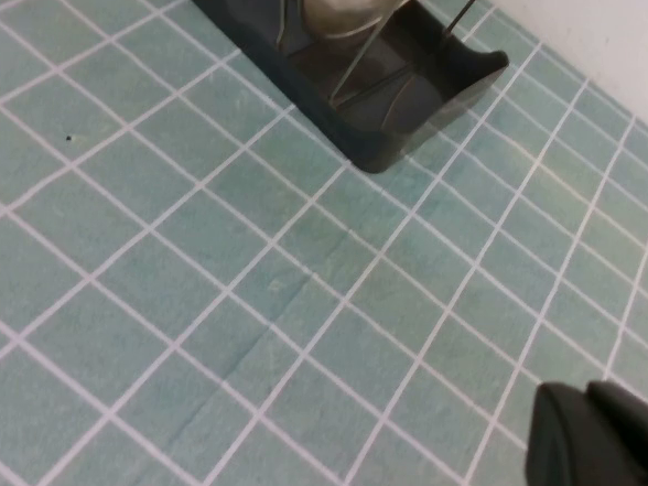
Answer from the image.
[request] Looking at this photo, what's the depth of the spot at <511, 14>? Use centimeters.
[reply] The depth is 57.2 cm.
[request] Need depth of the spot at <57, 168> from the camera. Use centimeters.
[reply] Around 32.2 cm.
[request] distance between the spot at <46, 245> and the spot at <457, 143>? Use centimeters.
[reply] Around 27.1 cm, point to point.
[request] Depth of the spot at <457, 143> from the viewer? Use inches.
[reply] 17.8 in.
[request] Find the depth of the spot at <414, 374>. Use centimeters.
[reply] 34.2 cm, roughly.
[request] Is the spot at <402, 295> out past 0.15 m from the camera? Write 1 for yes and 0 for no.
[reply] 1
